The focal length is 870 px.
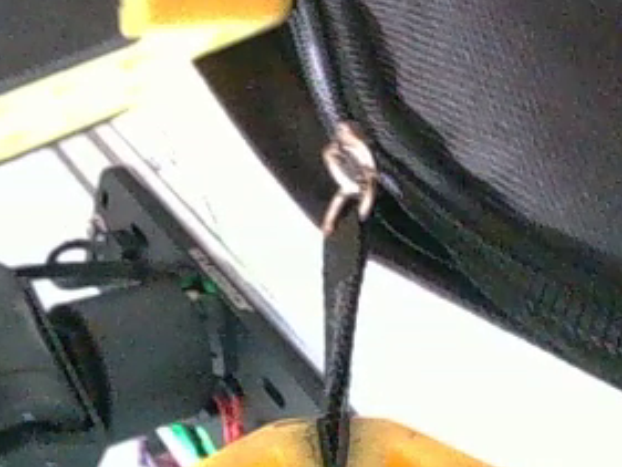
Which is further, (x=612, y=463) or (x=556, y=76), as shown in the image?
(x=612, y=463)

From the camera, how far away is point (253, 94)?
0.152 meters

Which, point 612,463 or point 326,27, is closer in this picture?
point 326,27

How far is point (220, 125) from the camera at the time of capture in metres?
0.366

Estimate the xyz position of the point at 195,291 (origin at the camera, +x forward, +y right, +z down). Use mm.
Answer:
(380, -50, 24)

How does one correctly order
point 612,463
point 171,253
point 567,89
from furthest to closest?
point 171,253, point 612,463, point 567,89

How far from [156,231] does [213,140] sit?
0.060m

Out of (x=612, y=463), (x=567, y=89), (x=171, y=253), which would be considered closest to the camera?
(x=567, y=89)

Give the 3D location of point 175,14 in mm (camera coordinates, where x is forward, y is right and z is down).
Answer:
(123, -20, -32)

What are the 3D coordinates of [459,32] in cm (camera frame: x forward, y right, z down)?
(14.3, 2.5, -3.4)

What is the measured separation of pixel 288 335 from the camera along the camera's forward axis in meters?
0.358

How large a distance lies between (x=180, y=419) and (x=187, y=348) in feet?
0.104

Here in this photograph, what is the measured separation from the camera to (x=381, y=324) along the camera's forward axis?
1.038 feet

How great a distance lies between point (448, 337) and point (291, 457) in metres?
0.212

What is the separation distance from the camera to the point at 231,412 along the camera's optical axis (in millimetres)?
381

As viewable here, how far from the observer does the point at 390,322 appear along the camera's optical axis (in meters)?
0.313

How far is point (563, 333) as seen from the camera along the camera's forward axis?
0.123 metres

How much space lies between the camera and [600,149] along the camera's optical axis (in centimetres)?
13.6

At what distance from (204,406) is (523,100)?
0.269 meters

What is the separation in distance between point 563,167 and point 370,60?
0.118 ft

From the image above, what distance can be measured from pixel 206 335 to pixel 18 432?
0.304 feet

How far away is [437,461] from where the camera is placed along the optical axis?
82 mm

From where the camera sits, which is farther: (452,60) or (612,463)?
(612,463)
